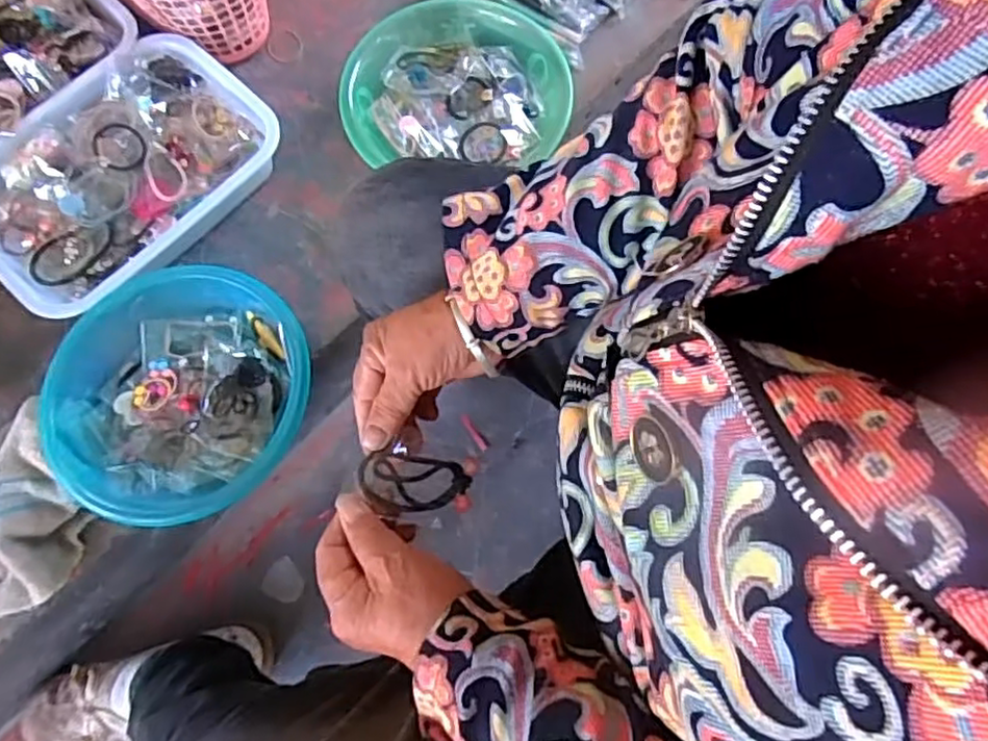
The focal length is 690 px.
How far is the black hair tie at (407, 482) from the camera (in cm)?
43.5
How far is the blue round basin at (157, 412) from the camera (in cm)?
63.1
